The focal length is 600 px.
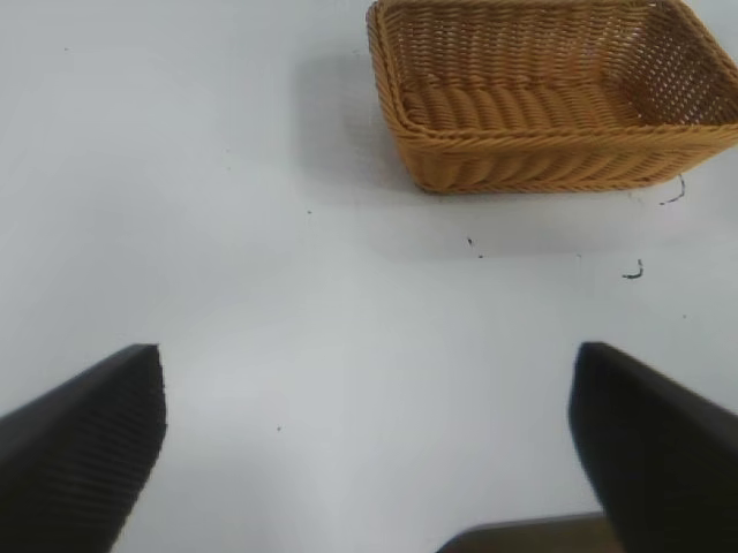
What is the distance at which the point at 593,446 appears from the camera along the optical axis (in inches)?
4.51

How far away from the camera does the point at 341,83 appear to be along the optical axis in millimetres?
508

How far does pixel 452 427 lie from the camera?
33.2 centimetres

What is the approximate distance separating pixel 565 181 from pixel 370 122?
0.159 metres

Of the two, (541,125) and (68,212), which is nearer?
(68,212)

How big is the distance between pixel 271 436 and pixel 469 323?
0.451 ft

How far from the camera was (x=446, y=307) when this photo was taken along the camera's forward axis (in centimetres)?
37.9

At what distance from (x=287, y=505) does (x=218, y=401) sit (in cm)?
6.9

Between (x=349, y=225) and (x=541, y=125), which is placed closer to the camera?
(x=349, y=225)

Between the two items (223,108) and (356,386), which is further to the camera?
(223,108)

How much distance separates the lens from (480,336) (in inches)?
14.48

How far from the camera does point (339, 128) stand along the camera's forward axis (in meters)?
0.475

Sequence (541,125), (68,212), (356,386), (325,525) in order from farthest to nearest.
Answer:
(541,125)
(68,212)
(356,386)
(325,525)

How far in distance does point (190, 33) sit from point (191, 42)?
0.012 meters

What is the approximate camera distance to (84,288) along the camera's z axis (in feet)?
1.216

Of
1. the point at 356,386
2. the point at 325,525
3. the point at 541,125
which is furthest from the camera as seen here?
the point at 541,125

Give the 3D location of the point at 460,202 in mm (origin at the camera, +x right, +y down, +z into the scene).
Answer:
(62, -43, 435)

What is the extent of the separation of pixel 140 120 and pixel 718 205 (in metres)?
0.446

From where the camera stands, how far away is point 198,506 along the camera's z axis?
299 millimetres

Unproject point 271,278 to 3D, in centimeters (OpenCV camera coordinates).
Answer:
(-6.7, 1.1, 38.4)

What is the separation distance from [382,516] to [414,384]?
75 millimetres

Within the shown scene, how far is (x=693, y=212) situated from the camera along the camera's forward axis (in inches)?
17.52

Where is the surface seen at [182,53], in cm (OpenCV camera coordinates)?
(-16.6, -17.8, 51.4)
